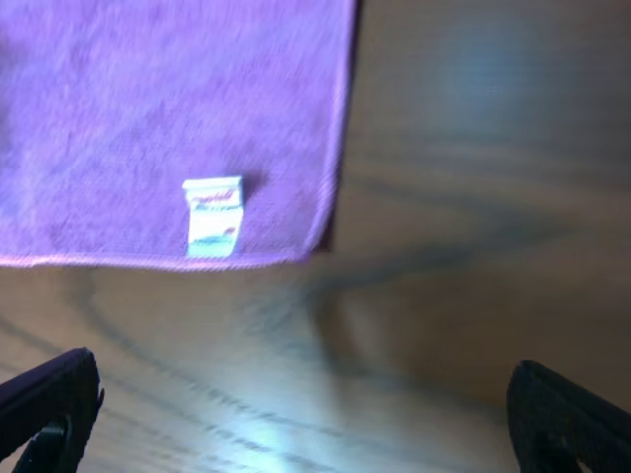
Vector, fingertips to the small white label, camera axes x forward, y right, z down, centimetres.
(7.7, -3.5, -5.1)
